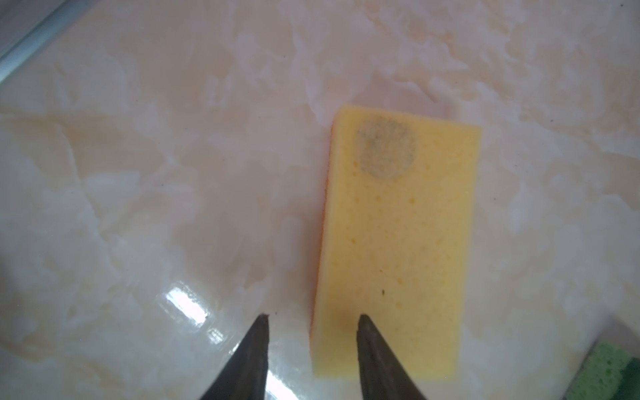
(1) What's the distance to the point at 200,260 from the camera position in m? Just the number.
Solution: 0.111
(2) I need to know: is the point at 218,227 over 0.18 m from the camera? Return a boolean.
Solution: false
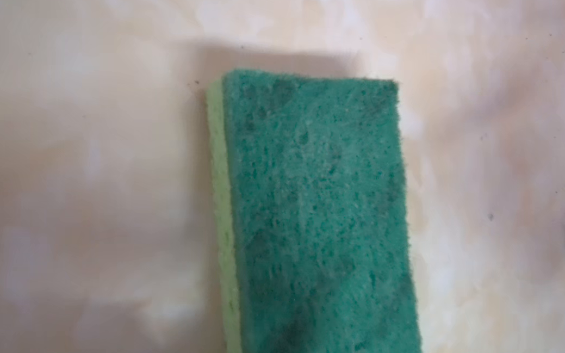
(3) What's the distance to the point at 515,203 from the camera position in m? Just the number.
Solution: 0.218
(4) I need to know: is the point at 387,345 over 0.27 m from the camera? Return a boolean.
Solution: false
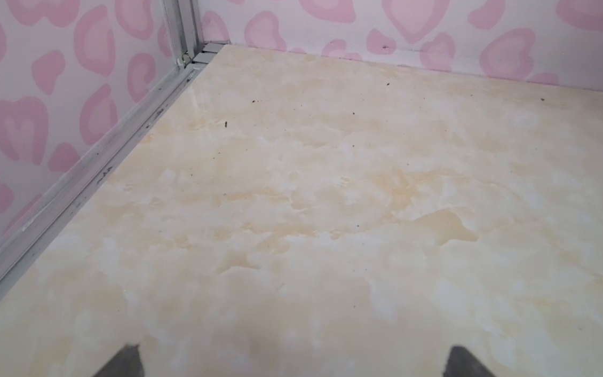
(5) What's the distance to the point at 450,144 from the camera position in m? Just the number.
Solution: 0.323
(6) I need to know: is the point at 390,179 over 0.7 m from the camera? Return a boolean.
Solution: false
